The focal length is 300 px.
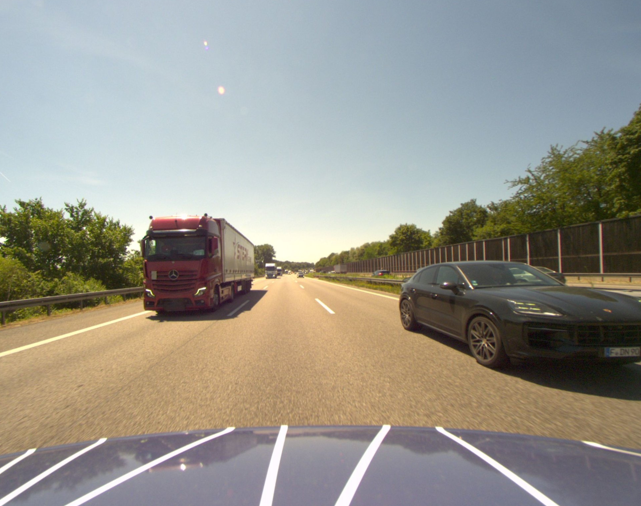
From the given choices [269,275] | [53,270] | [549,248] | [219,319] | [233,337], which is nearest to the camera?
[233,337]

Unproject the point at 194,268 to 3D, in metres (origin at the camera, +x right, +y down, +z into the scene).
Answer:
(-4.68, 0.56, 10.51)

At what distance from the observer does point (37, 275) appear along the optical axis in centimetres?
1640

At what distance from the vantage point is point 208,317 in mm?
10909

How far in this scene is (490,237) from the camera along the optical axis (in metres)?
46.2

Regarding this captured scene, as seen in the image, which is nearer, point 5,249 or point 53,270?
point 5,249

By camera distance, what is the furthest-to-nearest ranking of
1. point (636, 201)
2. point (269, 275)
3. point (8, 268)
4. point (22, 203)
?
point (269, 275)
point (636, 201)
point (22, 203)
point (8, 268)

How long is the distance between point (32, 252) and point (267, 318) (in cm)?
2013

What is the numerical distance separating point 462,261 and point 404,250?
96.0 ft

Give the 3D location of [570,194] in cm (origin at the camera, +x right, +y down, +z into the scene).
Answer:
(2405, -552, 3345)

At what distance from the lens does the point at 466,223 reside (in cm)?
5078

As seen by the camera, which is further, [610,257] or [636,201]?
[636,201]

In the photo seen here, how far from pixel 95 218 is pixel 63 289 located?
1178cm

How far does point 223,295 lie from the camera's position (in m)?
13.0

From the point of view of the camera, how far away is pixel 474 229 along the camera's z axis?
49627 millimetres

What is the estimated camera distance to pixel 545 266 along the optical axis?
119 ft

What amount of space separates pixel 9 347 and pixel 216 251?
6379 mm

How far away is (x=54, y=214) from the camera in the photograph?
1987 cm

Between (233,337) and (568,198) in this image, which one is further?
(568,198)

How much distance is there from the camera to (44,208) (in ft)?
68.8

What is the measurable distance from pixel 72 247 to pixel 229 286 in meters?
14.2

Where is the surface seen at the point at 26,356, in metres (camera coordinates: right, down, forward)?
(-6.39, 2.25, 5.65)

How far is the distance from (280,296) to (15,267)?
564 inches
